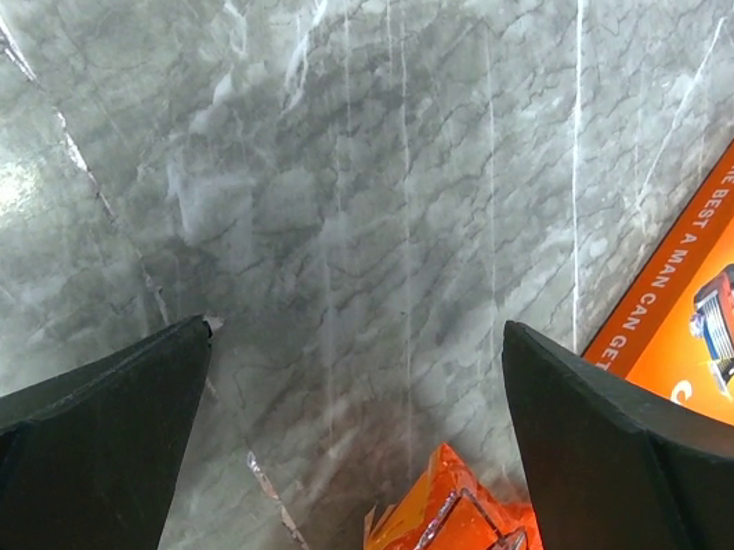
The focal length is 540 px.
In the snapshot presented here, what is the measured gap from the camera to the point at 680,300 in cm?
20.5

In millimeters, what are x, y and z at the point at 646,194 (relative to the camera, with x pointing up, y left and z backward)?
(34, -117, -223)

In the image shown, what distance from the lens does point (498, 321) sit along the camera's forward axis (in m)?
0.20

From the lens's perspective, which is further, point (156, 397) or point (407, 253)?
point (407, 253)

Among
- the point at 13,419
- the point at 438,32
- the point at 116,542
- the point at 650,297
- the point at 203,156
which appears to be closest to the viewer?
the point at 13,419

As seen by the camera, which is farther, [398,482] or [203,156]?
[398,482]

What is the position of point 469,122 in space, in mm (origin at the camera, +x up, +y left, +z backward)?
(52, -35, -183)

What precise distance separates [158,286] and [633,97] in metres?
0.19

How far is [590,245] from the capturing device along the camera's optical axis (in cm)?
21.4

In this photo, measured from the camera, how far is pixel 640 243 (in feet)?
0.74

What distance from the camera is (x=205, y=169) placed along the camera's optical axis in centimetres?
14.9

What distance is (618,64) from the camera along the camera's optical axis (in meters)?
0.21

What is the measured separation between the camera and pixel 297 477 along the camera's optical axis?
174mm

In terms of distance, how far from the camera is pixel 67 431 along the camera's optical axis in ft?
0.27

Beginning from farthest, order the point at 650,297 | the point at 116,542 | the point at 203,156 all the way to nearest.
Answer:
the point at 650,297
the point at 203,156
the point at 116,542

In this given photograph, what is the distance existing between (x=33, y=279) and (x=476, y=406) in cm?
14.8

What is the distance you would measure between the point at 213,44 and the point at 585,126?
13.9 centimetres

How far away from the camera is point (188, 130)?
0.15m

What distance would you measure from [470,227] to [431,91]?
48 mm

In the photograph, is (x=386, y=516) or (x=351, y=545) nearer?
(x=386, y=516)

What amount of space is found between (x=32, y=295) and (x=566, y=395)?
127 mm

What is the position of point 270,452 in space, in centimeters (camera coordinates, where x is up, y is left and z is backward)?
(-5.5, 3.0, -16.9)

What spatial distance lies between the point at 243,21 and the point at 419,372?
123 mm
